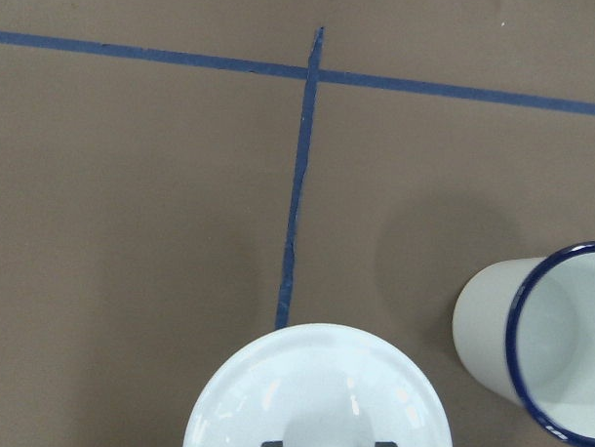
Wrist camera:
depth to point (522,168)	35.3 cm
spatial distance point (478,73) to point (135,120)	27.2 cm
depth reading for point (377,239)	34.5 cm
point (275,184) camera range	34.6 cm
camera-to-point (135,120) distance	34.8 cm
